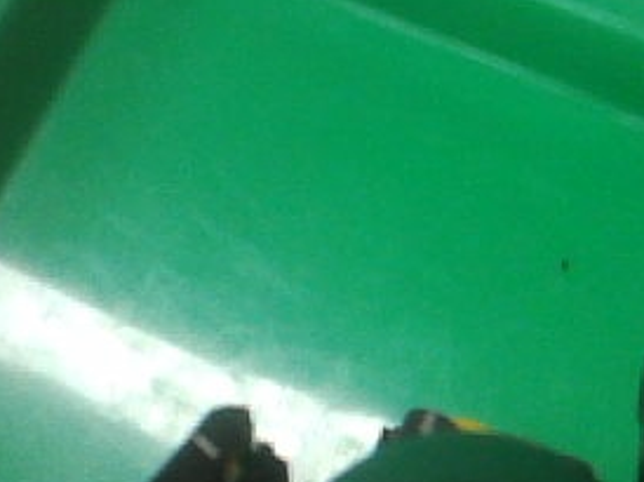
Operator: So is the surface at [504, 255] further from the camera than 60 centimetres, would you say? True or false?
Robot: False
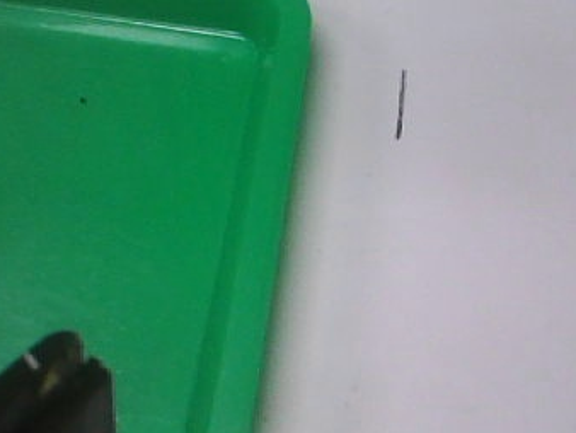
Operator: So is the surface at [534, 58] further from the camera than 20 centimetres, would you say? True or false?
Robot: True
